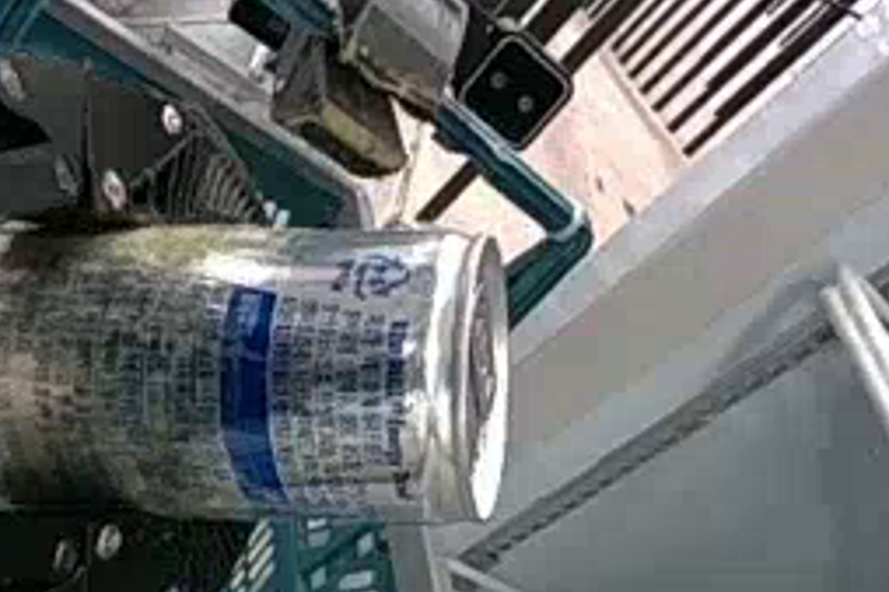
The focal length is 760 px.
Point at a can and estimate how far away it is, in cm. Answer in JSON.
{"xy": [183, 373], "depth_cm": 12.0}
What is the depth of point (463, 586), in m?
0.465
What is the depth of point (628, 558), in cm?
47.4
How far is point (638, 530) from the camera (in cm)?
45.5
